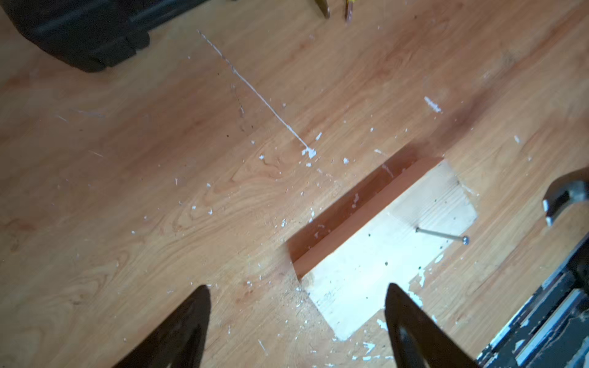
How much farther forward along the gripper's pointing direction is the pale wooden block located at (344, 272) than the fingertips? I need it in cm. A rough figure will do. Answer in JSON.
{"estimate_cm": 8}
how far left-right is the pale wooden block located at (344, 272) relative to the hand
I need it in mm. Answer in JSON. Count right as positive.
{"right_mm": 47}
